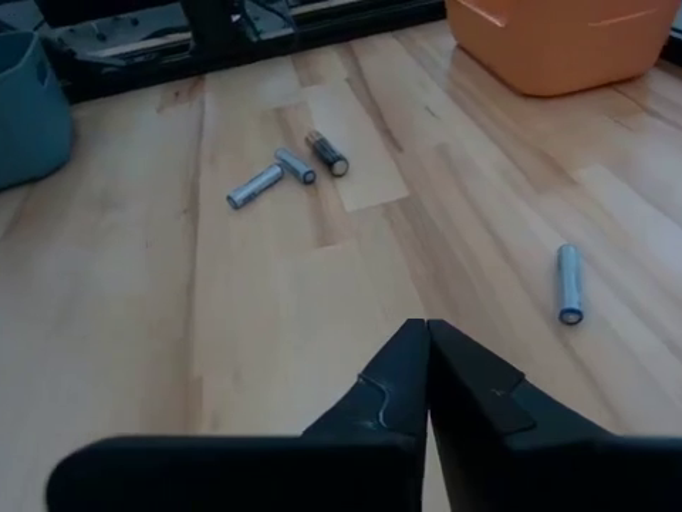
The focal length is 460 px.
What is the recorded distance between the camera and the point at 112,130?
43.7cm

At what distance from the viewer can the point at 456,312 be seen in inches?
8.35

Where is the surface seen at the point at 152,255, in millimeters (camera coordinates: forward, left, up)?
(286, 112, 0)

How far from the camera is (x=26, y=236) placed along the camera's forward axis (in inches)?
12.89

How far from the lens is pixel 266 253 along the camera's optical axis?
0.879 feet

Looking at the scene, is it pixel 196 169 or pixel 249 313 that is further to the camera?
pixel 196 169

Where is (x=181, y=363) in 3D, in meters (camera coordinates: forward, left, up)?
(0.220, 0.074, -0.050)

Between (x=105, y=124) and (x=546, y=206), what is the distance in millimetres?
399

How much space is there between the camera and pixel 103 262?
29.0cm

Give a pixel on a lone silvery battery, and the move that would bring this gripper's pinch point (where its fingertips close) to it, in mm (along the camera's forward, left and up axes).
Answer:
(569, 285), offset (93, -83, 6)

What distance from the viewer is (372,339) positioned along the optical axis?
8.25 inches

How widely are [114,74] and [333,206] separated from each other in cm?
34.3

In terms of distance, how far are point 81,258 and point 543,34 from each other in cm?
33.4

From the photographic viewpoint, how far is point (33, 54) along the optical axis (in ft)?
1.211

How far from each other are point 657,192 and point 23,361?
346mm

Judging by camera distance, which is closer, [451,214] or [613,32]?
[451,214]

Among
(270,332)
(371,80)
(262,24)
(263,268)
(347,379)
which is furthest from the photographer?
(262,24)

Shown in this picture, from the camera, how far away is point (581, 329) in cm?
19.2
